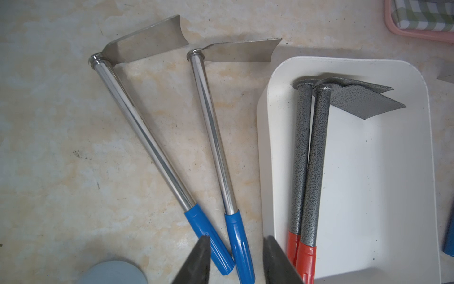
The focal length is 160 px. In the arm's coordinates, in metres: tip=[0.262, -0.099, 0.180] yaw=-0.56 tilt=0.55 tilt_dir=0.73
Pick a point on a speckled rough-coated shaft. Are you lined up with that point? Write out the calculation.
Speckled rough-coated shaft: at (309, 218)
Where the gripper would land: (213, 185)
Error right in the picture ≈ 0.140 m
Error up in the picture ≈ -0.042 m
Picture right, in the arm's axes = (cos(yaw), sin(yaw)) = (cos(-0.56), sin(-0.56)) = (0.847, -0.531)
Picture up, in the arm's axes = (-sin(yaw), cos(yaw)) = (0.531, 0.847)
Move = error right × picture right + error up × picture up = 0.140 × (0.847, -0.531) + (-0.042) × (0.531, 0.847) = (0.096, -0.110) m
New position = tip + move = (0.262, -0.099) + (0.096, -0.110) = (0.358, -0.209) m
Distance to move = √(0.096² + (-0.110)²) = 0.146 m
Lined up (within 0.02 m)? 0.146 ≥ 0.02, so no
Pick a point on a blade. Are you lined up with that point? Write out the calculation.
Blade: at (161, 37)
Where the gripper would land: (213, 185)
Error right in the picture ≈ -0.076 m
Error up in the picture ≈ 0.204 m
Picture right, in the arm's axes = (cos(yaw), sin(yaw)) = (cos(-0.56), sin(-0.56)) = (0.847, -0.531)
Picture up, in the arm's axes = (-sin(yaw), cos(yaw)) = (0.531, 0.847)
Move = error right × picture right + error up × picture up = -0.076 × (0.847, -0.531) + 0.204 × (0.531, 0.847) = (0.044, 0.213) m
New position = tip + move = (0.262, -0.099) + (0.044, 0.213) = (0.306, 0.114) m
Distance to move = √(0.044² + 0.213²) = 0.217 m
Lined up (within 0.02 m)? 0.217 ≥ 0.02, so no
